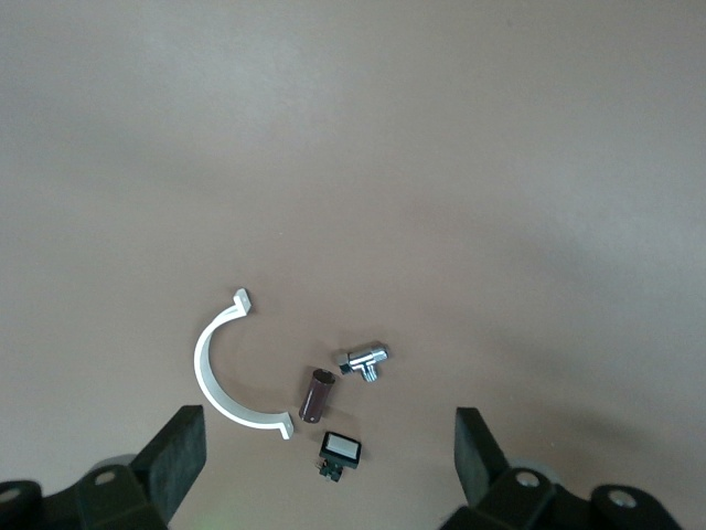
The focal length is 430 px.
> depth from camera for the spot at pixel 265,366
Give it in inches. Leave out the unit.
21.3
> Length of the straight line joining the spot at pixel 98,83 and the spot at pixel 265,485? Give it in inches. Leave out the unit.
21.3
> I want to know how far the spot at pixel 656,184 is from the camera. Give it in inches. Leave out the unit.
17.5
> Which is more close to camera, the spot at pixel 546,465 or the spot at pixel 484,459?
spot at pixel 484,459
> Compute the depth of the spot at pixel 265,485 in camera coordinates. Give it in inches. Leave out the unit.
23.2
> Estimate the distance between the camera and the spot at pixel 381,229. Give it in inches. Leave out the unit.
19.0
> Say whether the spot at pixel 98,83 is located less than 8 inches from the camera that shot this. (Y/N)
N.
